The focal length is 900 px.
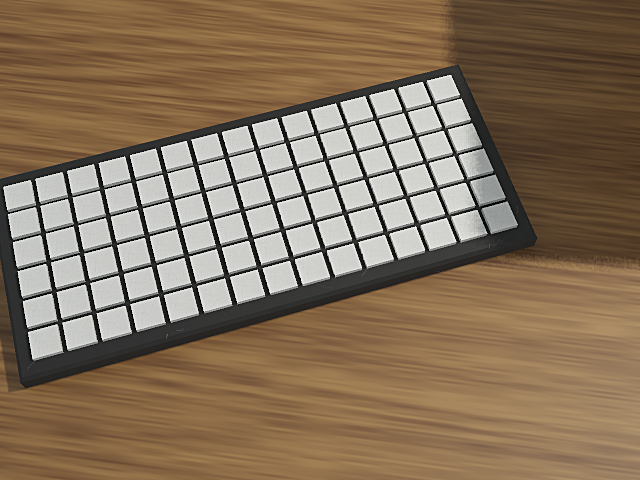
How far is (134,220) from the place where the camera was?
521 mm

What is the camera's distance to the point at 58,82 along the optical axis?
58.4 centimetres

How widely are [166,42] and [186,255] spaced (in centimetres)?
16.6

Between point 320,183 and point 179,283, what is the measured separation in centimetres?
10.2

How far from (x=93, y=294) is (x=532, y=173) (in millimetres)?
273

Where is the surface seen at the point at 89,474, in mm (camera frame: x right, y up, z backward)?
(-122, -124, -474)

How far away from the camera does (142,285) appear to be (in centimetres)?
50.3

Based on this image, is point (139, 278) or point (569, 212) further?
point (569, 212)

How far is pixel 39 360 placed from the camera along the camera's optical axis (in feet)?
1.60

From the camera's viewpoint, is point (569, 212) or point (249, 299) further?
point (569, 212)

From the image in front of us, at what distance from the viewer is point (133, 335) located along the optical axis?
494 millimetres

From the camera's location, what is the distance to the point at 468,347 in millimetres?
506

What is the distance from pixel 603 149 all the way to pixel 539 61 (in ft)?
0.25

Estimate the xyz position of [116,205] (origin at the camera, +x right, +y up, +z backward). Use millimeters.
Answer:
(-119, 20, -526)

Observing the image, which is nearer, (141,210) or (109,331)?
(109,331)

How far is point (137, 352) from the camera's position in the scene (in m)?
0.49

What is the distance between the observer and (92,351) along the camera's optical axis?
0.49 meters

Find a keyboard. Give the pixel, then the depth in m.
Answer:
(250, 222), 0.521 m
